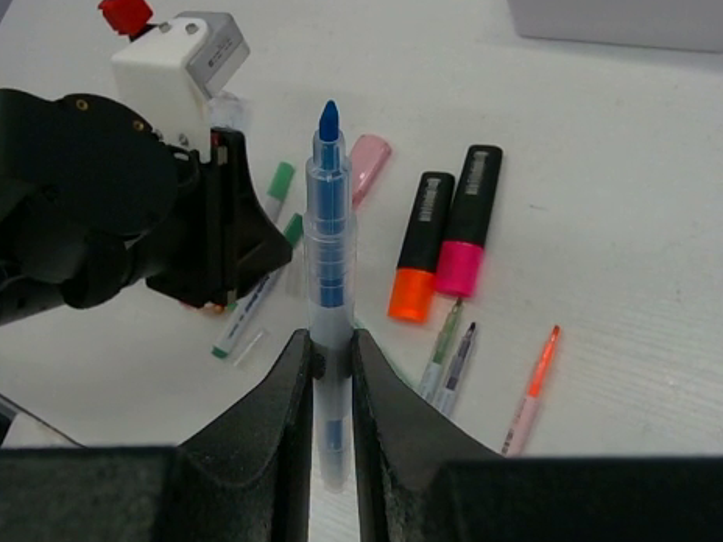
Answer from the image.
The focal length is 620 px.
[request] Which of these is closer to the viewer: the surface at x=315, y=273 or the surface at x=440, y=97? Reply in plain English.
[reply] I'd say the surface at x=315, y=273.
[request] How much greater is the camera distance to the surface at x=496, y=131 than to the surface at x=173, y=193? Reply in plain English.
[reply] Around 7.7 inches, I think.
[request] Not the pixel distance, the real one: how far is the surface at x=496, y=131 from the surface at x=315, y=273? Reply in plain English.
[reply] I'd say 13.3 inches.
[request] For this image, determine the depth of the surface at x=416, y=52. Reply in plain English.
[reply] Approximately 18.6 inches.
[request] Give me the range from the camera to the surface at x=689, y=183. Reply in plain English.
[reply] Depth: 14.5 inches.
[request] Estimate how far from the lens the surface at x=655, y=415 is. Reply in plain English.
[reply] Roughly 13.4 inches.
[request] Can you measure the surface at x=173, y=193 to the surface at x=655, y=415? Reply in plain English.
[reply] ~10.9 inches
[request] what is distance between the surface at x=440, y=97 and the surface at x=416, y=52
Reply in plain English.
[reply] Around 1.9 inches, point to point.
